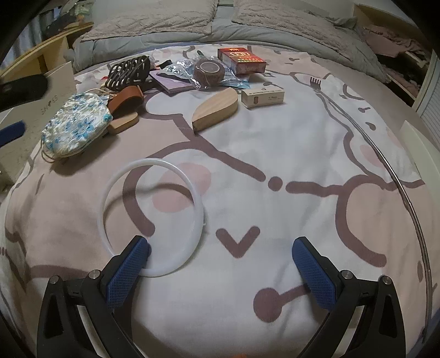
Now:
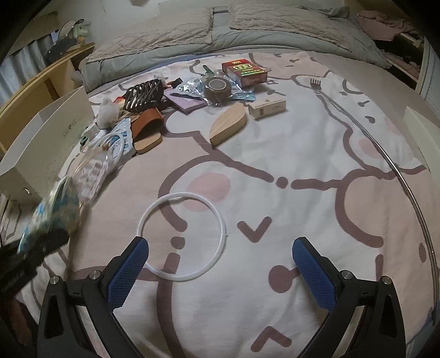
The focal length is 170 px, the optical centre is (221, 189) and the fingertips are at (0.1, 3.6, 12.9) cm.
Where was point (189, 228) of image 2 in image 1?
[157, 232]
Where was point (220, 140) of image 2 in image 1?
[205, 125]
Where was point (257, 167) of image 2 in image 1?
[246, 161]
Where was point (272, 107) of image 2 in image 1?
[269, 97]
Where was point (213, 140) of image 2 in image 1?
[196, 124]
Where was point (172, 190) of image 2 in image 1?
[141, 180]
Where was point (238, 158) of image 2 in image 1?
[224, 148]
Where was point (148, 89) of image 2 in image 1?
[133, 65]
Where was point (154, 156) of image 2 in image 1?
[128, 137]
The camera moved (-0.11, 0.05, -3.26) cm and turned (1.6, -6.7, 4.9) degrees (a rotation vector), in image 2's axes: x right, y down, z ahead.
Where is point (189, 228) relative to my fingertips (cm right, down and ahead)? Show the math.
In image 1: (157, 232)
Lens distortion: too large to triangulate
Depth by eye ≈ 14.3 cm
Right of the camera = (x − centre x) × depth / focal length = (189 − 221) × 14.3 / 170 = -2.7 cm
Down from the camera = (y − centre y) × depth / focal length = (228 − 189) × 14.3 / 170 = 3.3 cm
From the fingertips = (right, down, depth) − fingertips = (-2.7, 3.3, 14.3) − (0.1, 3.6, 12.9) = (-2.8, -0.3, 1.4) cm
Is that point where the fingertips would close? maybe
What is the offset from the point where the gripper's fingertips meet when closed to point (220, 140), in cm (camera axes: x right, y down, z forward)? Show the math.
In image 1: (205, 125)
Lens distortion: small
Without the rotation = (205, 125) rotated by (-1.6, 6.7, -4.9) degrees = (220, 131)
Disparity in y = 131 − 140 = -9 px, too small to triangulate
Depth by eye ≈ 19.6 cm
Right of the camera ≈ -0.1 cm
Down from the camera ≈ -5.8 cm
From the fingertips = (right, down, depth) − fingertips = (-0.1, -5.8, 19.6) − (0.1, 3.6, 12.9) = (-0.2, -9.4, 6.7) cm
Is that point where the fingertips would close? no
